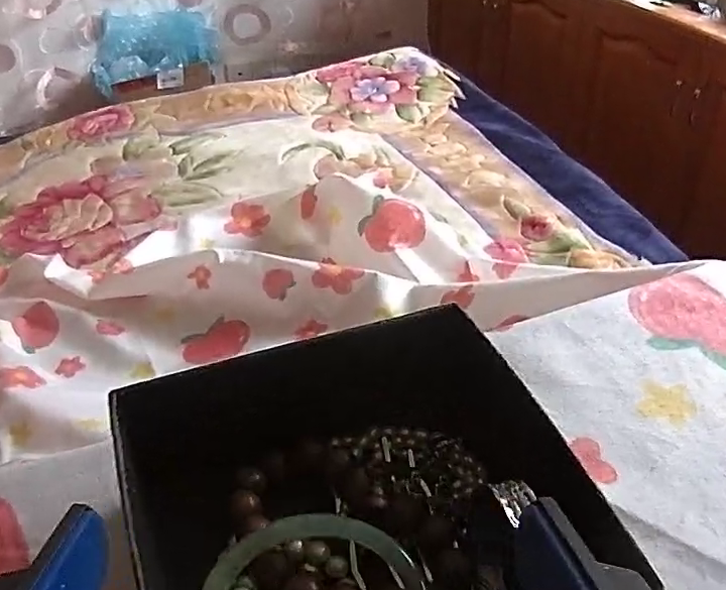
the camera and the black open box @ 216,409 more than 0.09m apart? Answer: yes
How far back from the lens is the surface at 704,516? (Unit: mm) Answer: 216mm
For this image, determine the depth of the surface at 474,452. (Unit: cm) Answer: 21.7cm
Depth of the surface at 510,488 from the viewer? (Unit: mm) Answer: 166mm
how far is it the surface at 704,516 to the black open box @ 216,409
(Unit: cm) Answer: 19.8cm
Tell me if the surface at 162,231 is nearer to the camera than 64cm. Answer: no
